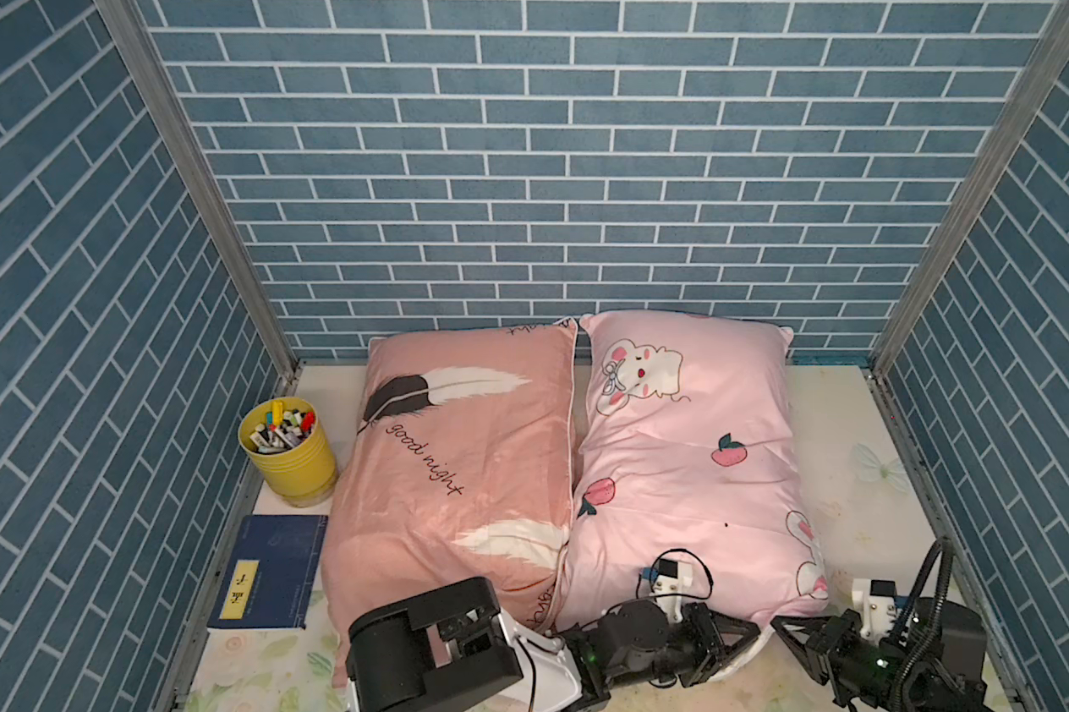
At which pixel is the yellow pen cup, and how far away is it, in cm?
(284, 435), 94.5 cm
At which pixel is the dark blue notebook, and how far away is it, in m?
(266, 583), 0.932 m
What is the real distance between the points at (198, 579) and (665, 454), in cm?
75.8
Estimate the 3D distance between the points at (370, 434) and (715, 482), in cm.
56.3
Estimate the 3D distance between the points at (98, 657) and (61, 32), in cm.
72.8
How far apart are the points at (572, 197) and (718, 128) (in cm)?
23.9
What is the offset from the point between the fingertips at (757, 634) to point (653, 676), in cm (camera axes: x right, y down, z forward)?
-13.8, 3.0, -5.3
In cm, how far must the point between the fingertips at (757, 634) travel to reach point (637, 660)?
19.9
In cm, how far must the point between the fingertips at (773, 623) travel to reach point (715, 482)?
21.9
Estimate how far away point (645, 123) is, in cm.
91.0
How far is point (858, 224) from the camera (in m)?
1.038
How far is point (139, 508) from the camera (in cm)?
83.1
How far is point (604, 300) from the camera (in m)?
1.169
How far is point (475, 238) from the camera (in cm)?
105.4
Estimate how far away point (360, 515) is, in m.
0.910
